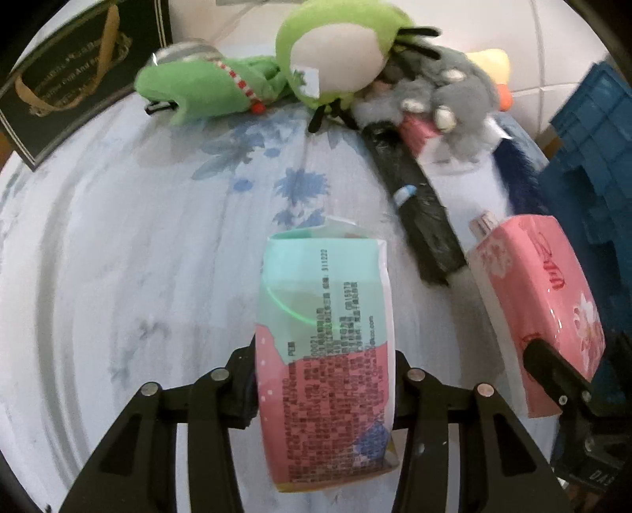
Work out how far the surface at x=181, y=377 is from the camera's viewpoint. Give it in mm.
approximately 146 millimeters
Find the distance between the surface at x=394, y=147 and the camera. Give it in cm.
approximately 20.9 centimeters
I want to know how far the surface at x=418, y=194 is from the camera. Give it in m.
approximately 0.190 meters
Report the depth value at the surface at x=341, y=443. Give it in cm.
approximately 6.3 centimeters
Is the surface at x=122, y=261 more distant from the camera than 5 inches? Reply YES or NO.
YES
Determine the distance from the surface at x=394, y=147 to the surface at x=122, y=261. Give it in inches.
approximately 10.7 inches
